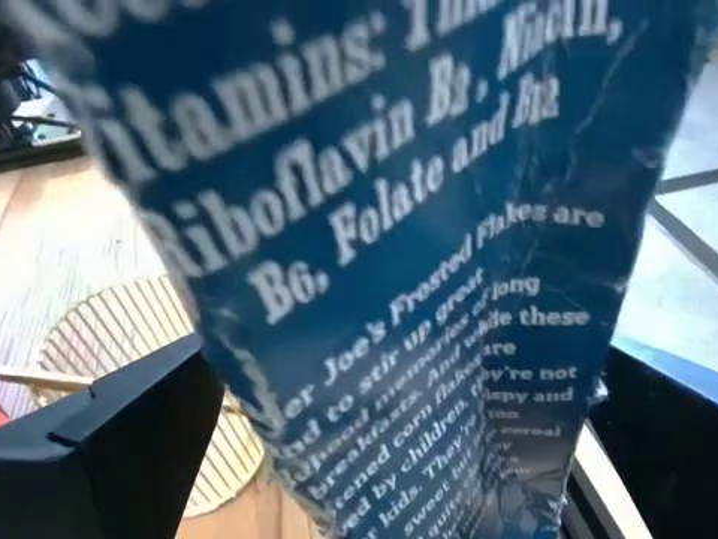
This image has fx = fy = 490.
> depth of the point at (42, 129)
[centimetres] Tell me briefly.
The depth of the point at (42, 129) is 55.1 cm.
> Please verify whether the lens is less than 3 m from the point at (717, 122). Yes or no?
Yes.
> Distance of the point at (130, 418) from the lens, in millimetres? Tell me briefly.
The distance from the camera to the point at (130, 418) is 67 mm.
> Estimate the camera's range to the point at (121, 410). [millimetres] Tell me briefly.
From the lens, the point at (121, 410) is about 66 mm away.
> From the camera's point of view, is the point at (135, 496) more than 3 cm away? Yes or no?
Yes.
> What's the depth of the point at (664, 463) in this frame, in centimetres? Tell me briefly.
In this image, the depth of the point at (664, 463) is roughly 7.9 cm.
